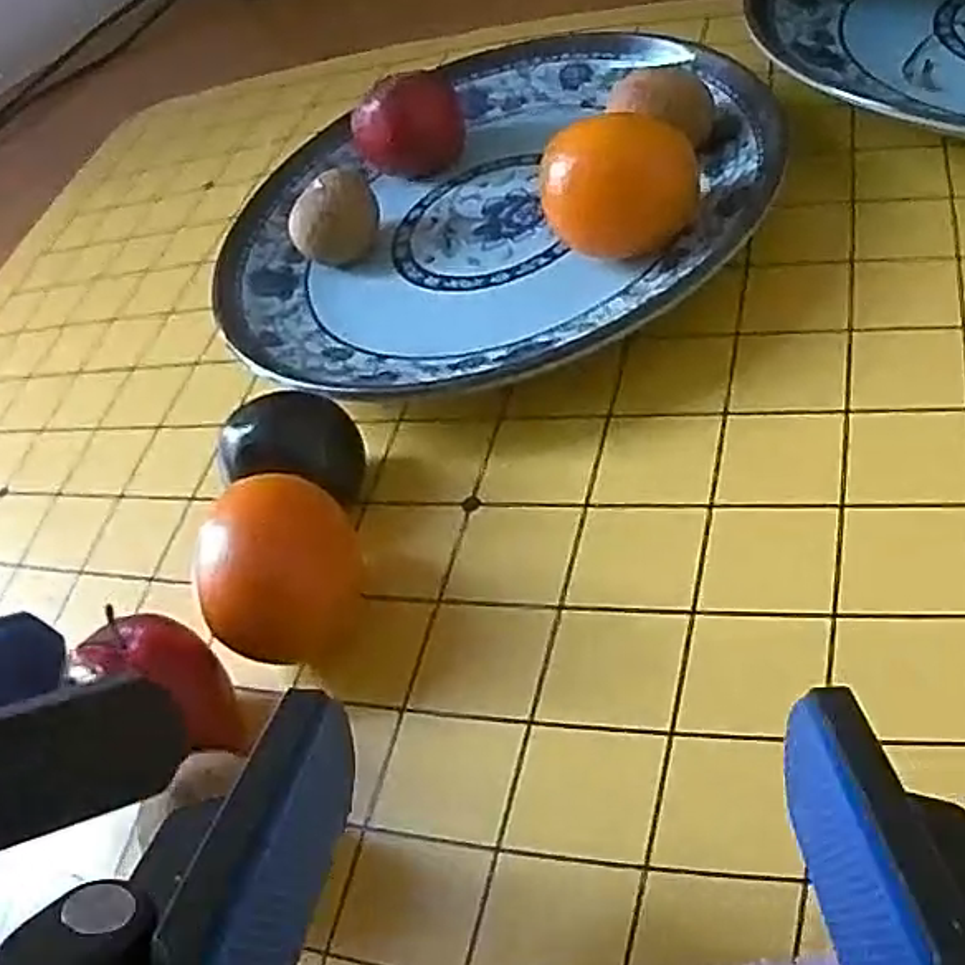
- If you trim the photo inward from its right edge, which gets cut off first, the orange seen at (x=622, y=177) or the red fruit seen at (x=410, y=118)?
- The orange.
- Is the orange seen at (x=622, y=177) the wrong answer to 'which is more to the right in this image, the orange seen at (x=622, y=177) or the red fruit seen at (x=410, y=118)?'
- No.
